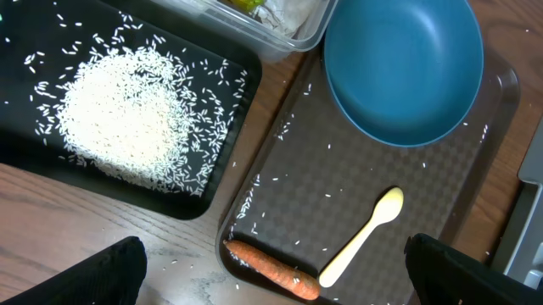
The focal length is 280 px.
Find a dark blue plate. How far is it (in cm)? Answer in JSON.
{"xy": [404, 43], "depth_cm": 35.5}
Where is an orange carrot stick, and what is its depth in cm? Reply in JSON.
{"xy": [289, 278], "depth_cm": 32.3}
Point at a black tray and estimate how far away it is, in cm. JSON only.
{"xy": [30, 28], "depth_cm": 27.1}
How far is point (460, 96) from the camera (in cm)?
33.5
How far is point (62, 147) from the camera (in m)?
0.283
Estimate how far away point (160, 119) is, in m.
0.301
